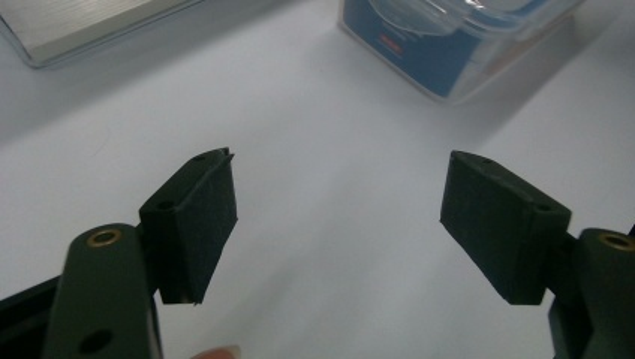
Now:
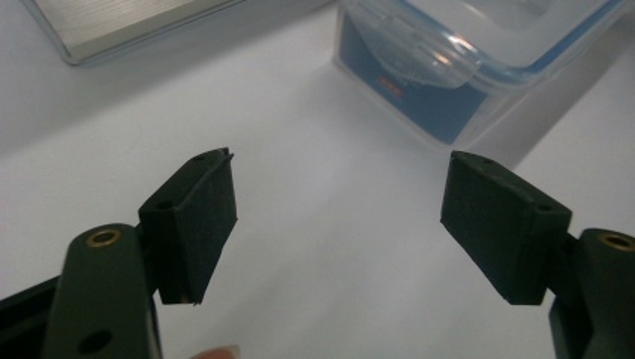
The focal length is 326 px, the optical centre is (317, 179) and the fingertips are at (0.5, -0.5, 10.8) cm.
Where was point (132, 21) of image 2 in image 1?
[97, 20]
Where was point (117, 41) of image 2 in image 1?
[81, 41]
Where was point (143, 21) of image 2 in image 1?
[107, 20]
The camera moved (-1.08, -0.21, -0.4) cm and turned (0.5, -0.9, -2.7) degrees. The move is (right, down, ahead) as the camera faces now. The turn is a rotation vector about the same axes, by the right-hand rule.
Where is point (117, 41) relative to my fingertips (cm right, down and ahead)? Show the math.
In image 1: (81, 41)
Lens distortion: small
Corrected for the turn = (81, 41) rotated by (-0.5, 0.9, 2.7) degrees = (96, 35)
Parallax in x = 96 − 117 = -21 px
Pixels from centre = 96 − 317 = -221 px
Depth = (focal length × move right − pixels from centre × move ahead) / parallax = (326 × (-1.08) − (-221) × (-0.4)) / (-21) = (-352.08 − 88.4) / (-21) = -440.48 / (-21) = 21.0 cm
Right of the camera ≈ -13.0 cm
Down from the camera ≈ -9.0 cm
Offset = (right, down, depth) − fingertips = (-13.0, -9.0, 21.0) − (0.5, -0.5, 10.8) = (-13.5, -8.5, 10.2) cm
Would the fingertips close on that exact spot? no
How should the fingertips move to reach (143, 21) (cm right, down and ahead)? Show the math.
In image 1: (107, 20)
Lens distortion: small
Corrected for the turn = (107, 20) rotated by (-0.5, 0.9, 2.7) degrees = (123, 16)
Parallax in x = 123 − 143 = -20 px
Pixels from centre = 123 − 317 = -194 px
Depth = (focal length × move right − pixels from centre × move ahead) / parallax = (326 × (-1.08) − (-194) × (-0.4)) / (-20) = (-352.08 − 77.6) / (-20) = -429.68 / (-20) = 21.5 cm
Right of the camera ≈ -11.6 cm
Down from the camera ≈ -10.6 cm
Offset = (right, down, depth) − fingertips = (-11.6, -10.6, 21.5) − (0.5, -0.5, 10.8) = (-12.1, -10.1, 10.7) cm
Would the fingertips close on that exact spot? no
